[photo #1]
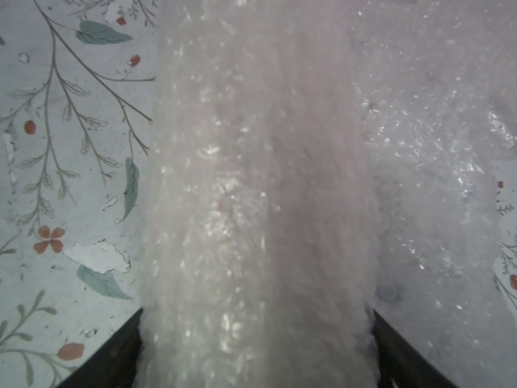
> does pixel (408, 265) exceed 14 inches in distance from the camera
no
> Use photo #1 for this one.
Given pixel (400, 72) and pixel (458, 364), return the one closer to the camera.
pixel (458, 364)
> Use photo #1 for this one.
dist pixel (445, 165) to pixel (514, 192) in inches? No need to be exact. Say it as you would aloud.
three inches
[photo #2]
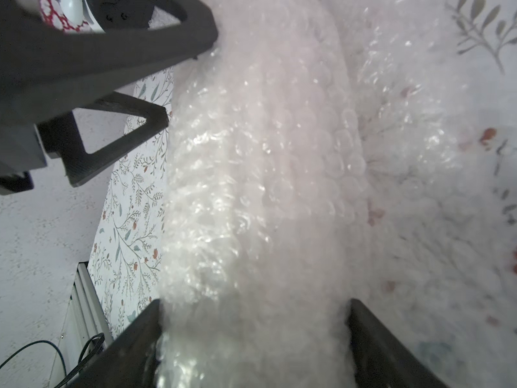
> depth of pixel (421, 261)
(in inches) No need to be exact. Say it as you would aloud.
four inches
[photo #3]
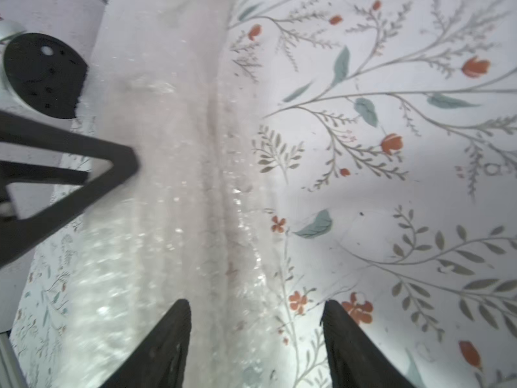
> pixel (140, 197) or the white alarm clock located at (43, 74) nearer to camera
pixel (140, 197)
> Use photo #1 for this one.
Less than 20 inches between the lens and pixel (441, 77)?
yes
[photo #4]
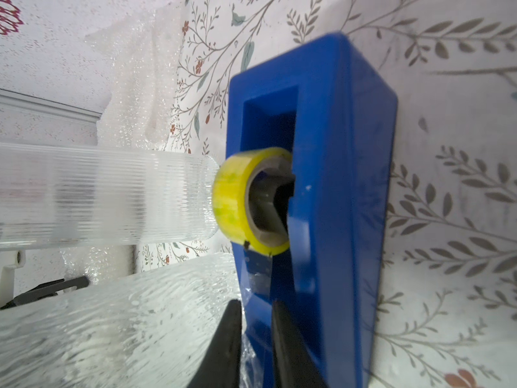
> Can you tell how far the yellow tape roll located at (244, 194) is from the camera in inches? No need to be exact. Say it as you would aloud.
three inches
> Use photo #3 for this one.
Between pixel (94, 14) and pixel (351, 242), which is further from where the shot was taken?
pixel (94, 14)
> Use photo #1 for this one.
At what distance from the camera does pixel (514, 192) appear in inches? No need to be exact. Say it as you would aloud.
eight inches
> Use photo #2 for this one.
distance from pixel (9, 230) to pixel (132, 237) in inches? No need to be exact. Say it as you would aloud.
twelve inches
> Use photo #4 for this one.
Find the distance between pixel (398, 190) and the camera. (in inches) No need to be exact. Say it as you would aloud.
four inches
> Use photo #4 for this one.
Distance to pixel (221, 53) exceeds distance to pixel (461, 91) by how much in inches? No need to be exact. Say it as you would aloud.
five inches
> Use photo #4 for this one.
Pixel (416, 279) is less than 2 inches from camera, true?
no
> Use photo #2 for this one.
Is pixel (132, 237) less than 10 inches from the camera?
no
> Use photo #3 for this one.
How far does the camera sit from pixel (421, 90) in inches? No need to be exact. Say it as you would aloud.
five inches
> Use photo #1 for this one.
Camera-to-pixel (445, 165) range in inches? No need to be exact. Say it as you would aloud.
seven inches
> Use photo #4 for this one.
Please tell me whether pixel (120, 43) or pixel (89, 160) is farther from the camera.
pixel (120, 43)
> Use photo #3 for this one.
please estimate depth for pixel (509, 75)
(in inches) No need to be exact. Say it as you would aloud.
four inches
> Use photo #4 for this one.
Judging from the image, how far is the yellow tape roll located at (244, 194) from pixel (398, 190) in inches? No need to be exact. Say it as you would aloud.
three inches
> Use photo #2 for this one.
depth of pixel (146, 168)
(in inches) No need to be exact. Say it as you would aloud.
thirteen inches
